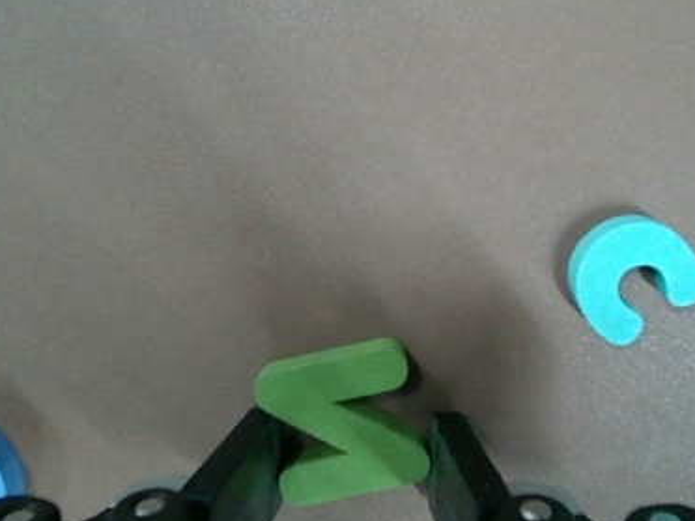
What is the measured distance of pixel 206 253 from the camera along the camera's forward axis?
15.2 centimetres

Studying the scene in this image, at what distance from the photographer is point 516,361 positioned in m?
0.150

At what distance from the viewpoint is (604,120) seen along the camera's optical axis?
0.453 ft

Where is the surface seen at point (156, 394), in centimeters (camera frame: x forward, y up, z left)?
(15.9, -2.8, 4.0)

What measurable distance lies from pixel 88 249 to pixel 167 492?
0.055 metres

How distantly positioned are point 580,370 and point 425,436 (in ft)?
0.114

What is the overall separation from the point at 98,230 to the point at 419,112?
70 millimetres

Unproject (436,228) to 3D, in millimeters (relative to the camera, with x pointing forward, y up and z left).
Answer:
(146, 7, -18)

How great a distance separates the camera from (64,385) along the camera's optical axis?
16.1 centimetres

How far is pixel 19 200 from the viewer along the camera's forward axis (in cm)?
15.4

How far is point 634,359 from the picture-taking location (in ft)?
0.482

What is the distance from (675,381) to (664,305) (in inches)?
0.65

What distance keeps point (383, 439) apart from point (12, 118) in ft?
0.328

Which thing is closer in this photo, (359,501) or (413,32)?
(413,32)

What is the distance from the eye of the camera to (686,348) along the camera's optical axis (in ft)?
0.477

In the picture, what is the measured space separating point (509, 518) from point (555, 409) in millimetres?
41

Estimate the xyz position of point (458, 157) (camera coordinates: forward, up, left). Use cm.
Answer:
(14.3, 2.1, -2.2)

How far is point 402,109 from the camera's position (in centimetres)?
14.2

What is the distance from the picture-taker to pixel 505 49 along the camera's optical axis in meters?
0.137
